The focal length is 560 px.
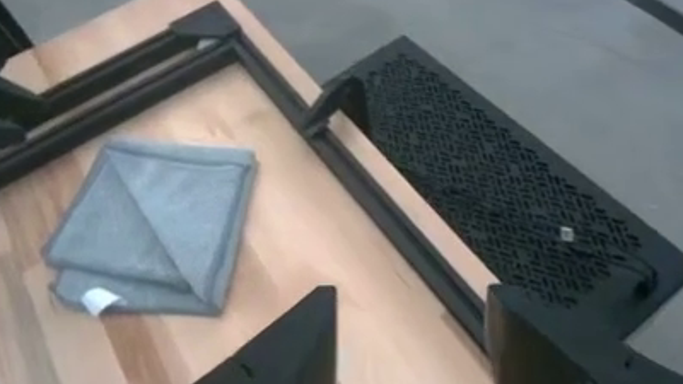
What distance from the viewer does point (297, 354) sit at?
0.074 m

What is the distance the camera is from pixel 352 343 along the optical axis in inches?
16.10

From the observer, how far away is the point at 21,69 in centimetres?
62.7

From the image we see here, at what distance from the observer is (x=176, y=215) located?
46.9 cm

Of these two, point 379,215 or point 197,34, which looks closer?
point 379,215

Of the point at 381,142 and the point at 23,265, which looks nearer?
the point at 23,265

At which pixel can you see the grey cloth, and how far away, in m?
[152, 224], 0.467 m

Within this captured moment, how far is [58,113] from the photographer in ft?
1.866

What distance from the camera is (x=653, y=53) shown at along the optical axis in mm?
1671

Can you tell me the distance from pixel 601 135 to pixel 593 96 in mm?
148

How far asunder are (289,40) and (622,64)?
107.2 centimetres

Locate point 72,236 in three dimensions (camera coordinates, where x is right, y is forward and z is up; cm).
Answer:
(-23.2, 48.4, -3.9)

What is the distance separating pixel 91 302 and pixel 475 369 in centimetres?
30.3

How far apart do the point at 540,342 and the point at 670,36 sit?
1.973 m

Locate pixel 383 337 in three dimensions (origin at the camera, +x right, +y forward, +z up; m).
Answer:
(0.031, 0.408, -0.108)

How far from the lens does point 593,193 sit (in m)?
0.753

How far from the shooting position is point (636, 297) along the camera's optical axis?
66.7cm

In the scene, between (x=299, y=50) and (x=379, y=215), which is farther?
(x=299, y=50)
